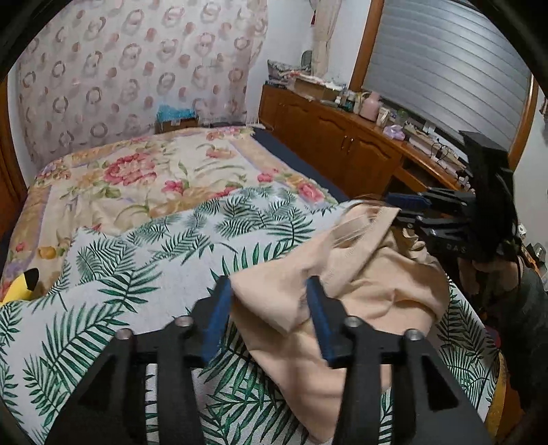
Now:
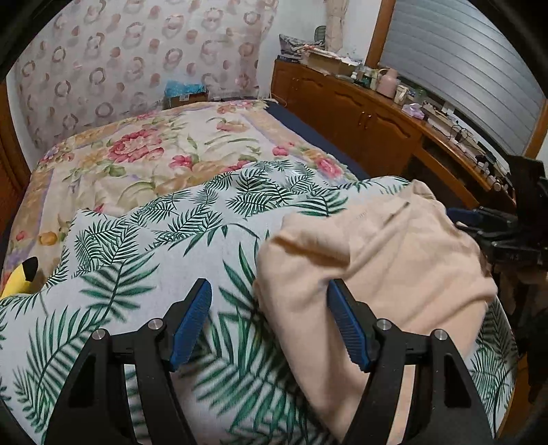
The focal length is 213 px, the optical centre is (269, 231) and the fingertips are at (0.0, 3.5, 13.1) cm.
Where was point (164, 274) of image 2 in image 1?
[166, 279]
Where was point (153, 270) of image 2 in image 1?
[158, 275]
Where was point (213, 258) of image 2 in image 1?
[203, 268]
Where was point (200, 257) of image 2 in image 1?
[194, 268]
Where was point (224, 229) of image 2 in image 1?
[211, 247]
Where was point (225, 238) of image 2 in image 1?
[212, 253]
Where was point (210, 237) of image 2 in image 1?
[201, 253]
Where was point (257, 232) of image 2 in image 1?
[239, 249]
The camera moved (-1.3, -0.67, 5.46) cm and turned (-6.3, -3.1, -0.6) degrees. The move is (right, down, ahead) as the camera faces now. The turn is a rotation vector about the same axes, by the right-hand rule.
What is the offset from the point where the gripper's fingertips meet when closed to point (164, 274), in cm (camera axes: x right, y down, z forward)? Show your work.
In image 1: (166, 279)
Lens distortion: too large to triangulate
Depth by eye ~ 13.7 cm
Right of the camera ~ -7.5 cm
Down from the camera ~ 3.0 cm
Offset = (right, down, depth) - fingertips = (-7.5, 3.0, 13.7) - (0.0, 3.5, 13.1) = (-7.5, -0.5, 0.6) cm
Between the fingers? no
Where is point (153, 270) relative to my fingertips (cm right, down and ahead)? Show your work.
In image 1: (158, 275)
Lens distortion: too large to triangulate
Depth by eye ~ 13.7 cm
Right of the camera ~ -8.4 cm
Down from the camera ~ 2.8 cm
Offset = (right, down, depth) - fingertips = (-8.4, 2.8, 13.7) - (0.0, 3.5, 13.1) = (-8.4, -0.7, 0.6) cm
Between the fingers? no
